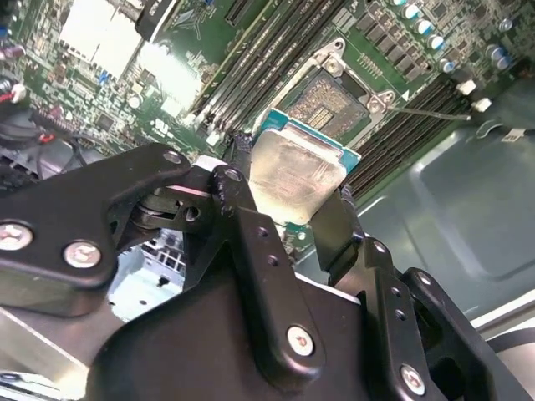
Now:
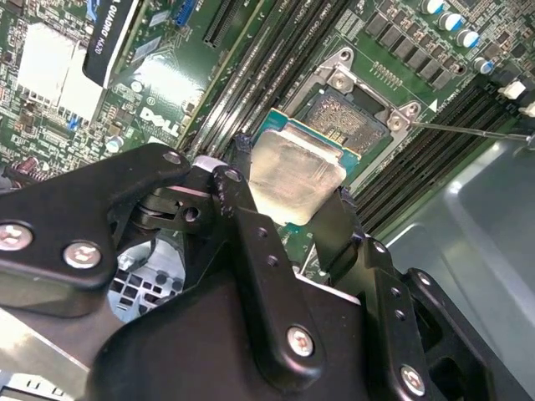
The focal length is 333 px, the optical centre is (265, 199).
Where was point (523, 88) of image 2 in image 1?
[474, 86]
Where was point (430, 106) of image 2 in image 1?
[402, 95]
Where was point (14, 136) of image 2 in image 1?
[45, 85]
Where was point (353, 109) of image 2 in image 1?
[341, 90]
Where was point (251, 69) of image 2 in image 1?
[260, 48]
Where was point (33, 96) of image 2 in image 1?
[72, 50]
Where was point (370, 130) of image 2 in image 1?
[353, 111]
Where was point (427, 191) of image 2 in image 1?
[395, 169]
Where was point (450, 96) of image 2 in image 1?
[419, 89]
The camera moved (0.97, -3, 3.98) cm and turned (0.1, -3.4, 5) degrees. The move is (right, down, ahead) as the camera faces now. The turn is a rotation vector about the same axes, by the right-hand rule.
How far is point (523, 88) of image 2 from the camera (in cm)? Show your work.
In image 1: (474, 86)
Lens distortion: small
Without the rotation = (474, 86) rotated by (-0.1, 3.4, -5) degrees = (491, 63)
Parallax in x = 491 - 523 = -32 px
Pixels from centre = 491 - 265 = 226 px
Depth = (focal length × move right - pixels from centre × move ahead) / parallax = (333 × 0.97 - 226 × 3.98) / (-32) = (323.01 - 899.48) / (-32) = -576.47 / (-32) = 18.0 cm
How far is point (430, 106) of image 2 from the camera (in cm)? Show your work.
In image 1: (402, 95)
Lens distortion: small
Without the rotation = (402, 95) rotated by (-0.1, 3.4, -5) degrees = (416, 80)
Parallax in y = 80 - 106 = -26 px
Pixels from centre = 80 - 199 = -119 px
Depth = (focal length × move down - pixels from centre × move ahead) / parallax = (333 × (-3) - (-119) × 3.98) / (-26) = (-999 - (-473.62)) / (-26) = -525.38 / (-26) = 20.2 cm
